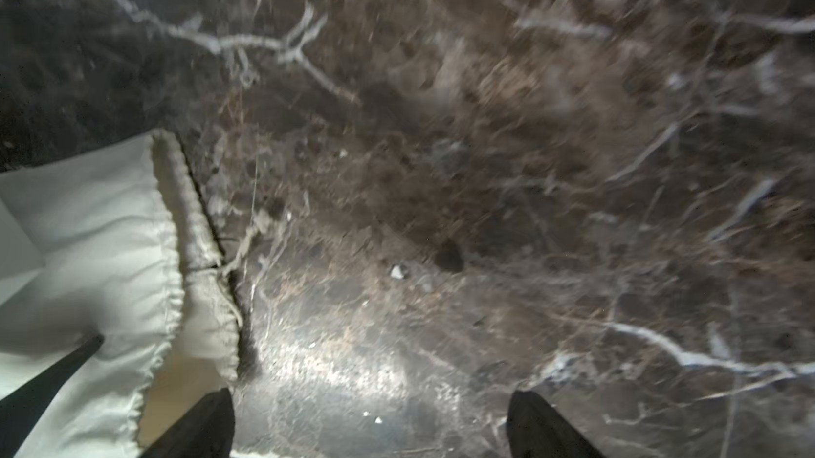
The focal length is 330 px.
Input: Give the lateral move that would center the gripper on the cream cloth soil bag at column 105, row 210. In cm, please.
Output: 14.9 centimeters left
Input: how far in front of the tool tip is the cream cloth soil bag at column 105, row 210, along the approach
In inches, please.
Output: 4.1 inches
